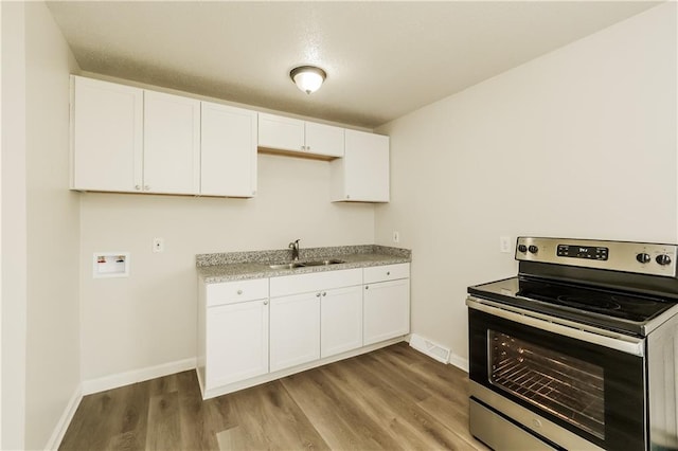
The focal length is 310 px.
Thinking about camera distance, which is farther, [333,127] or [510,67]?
[333,127]

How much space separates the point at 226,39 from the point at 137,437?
2368mm

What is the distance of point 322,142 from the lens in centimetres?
289

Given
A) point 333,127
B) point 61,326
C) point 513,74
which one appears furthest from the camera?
point 333,127

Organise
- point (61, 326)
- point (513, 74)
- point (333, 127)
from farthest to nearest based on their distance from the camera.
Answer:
1. point (333, 127)
2. point (513, 74)
3. point (61, 326)

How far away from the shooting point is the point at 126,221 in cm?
237

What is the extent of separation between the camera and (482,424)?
1736 millimetres

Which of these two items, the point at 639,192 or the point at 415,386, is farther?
the point at 415,386

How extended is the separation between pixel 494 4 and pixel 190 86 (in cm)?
215

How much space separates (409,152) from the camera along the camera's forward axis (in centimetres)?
312

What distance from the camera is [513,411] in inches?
62.8

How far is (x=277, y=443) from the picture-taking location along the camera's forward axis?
1774 millimetres

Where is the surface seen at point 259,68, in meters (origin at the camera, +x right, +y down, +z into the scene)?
(-0.56, -1.10, 2.19)

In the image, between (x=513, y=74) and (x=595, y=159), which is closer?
(x=595, y=159)

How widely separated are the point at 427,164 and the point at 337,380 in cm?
201

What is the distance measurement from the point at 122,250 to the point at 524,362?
2.73m

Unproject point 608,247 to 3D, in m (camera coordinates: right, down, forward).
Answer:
(1.44, 0.12, 1.69)

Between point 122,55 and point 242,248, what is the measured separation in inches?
63.5

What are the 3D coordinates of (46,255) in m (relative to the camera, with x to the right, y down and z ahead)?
(-1.50, 0.15, 1.61)

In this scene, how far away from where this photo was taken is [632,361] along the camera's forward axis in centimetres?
121

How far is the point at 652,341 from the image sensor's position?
1.22 m

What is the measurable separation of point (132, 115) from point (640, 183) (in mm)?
3033

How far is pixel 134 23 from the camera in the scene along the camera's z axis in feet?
5.63
